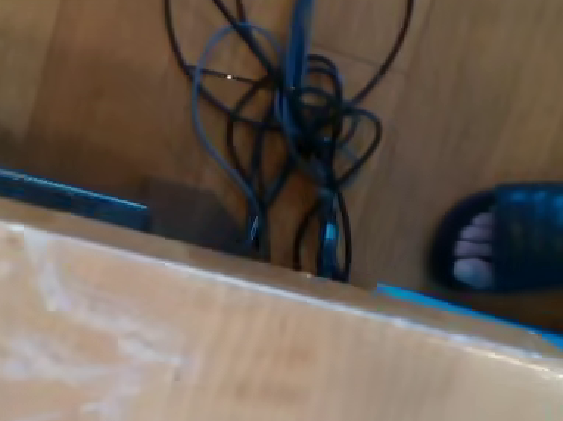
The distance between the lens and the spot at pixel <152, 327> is 273 mm.
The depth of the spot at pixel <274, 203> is 833 mm.
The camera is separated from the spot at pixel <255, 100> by 814 mm.
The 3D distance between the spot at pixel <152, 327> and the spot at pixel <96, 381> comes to 24 mm.
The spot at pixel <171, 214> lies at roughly 807 mm from the camera.
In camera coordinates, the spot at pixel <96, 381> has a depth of 272 mm.
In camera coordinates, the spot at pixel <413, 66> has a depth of 844 mm.
